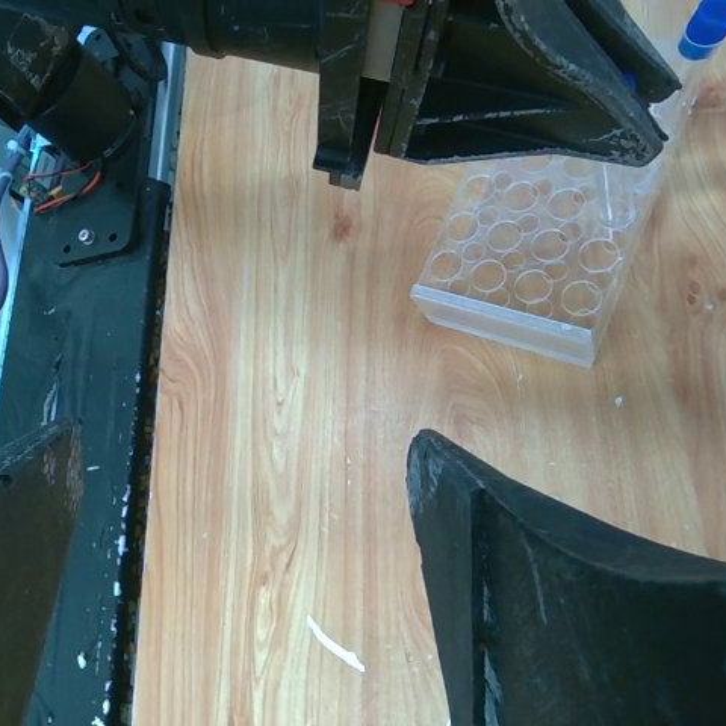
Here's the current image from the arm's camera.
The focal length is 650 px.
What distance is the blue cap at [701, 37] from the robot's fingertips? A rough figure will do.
roughly 8 inches

